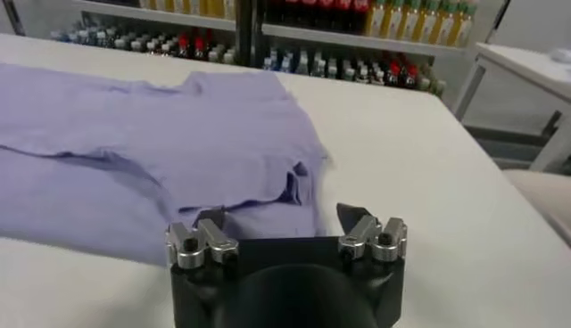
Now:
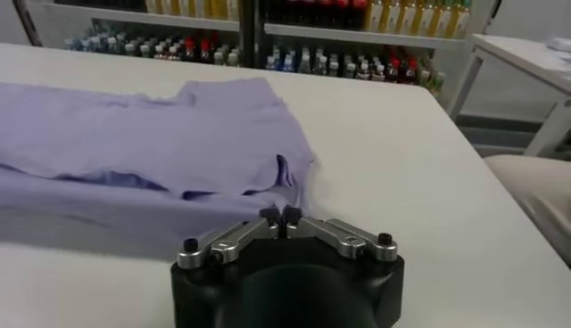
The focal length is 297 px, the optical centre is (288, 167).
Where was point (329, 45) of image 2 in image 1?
[328, 49]
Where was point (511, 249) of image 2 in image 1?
[555, 289]
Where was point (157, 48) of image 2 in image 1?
[149, 45]
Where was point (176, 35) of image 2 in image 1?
[169, 32]
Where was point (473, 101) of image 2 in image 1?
[473, 111]
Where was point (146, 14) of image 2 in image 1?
[139, 9]
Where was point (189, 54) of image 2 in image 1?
[182, 53]
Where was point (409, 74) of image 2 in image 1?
[409, 81]
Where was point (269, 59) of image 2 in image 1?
[266, 61]
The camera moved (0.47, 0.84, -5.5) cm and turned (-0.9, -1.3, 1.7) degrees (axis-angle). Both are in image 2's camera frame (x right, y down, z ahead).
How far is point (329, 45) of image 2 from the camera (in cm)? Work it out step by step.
In image 1: (328, 49)
Lens distortion: small
Corrected for the turn = (328, 49) rotated by (0.9, 1.3, -1.7) degrees = (332, 42)
Disparity in x = 332 - 329 = 3 px, too small to triangulate
Depth ≈ 156.7 cm
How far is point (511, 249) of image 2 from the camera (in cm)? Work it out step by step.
In image 1: (555, 289)
Lens distortion: small
Corrected for the turn = (555, 289) rotated by (0.9, 1.3, -1.7) degrees = (569, 278)
Disparity in x = 569 - 511 = 58 px
Pixels from centre = 569 - 288 = 281 px
Depth = (focal length × move right - pixels from centre × move ahead) / disparity = (297 × 0.47 - 281 × (-5.5)) / 58 = (139.59 - (-1545.5)) / 58 = 1685.09 / 58 = 29.1 cm
